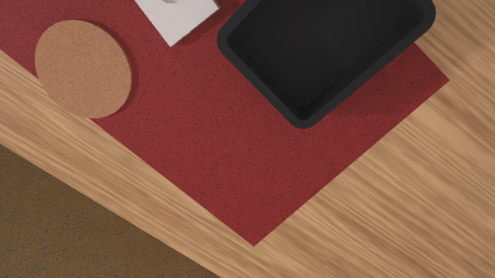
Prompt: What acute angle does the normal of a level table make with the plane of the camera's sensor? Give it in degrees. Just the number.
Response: 67

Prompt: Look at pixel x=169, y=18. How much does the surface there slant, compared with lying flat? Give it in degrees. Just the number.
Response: 0

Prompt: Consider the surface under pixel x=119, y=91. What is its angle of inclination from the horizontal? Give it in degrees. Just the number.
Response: 0

